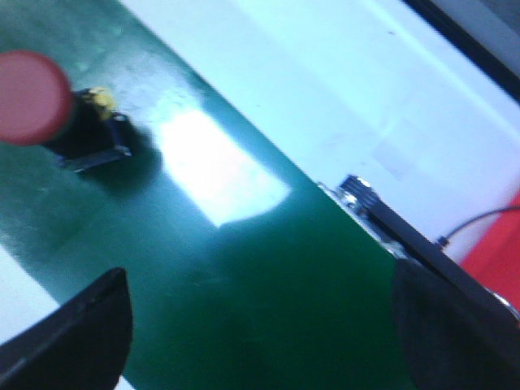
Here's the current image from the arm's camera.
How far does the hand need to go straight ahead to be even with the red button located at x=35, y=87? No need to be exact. approx. 0.04 m
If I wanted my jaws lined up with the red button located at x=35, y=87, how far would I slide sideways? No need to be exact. 0.08 m left
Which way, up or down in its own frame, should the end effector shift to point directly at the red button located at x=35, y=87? up
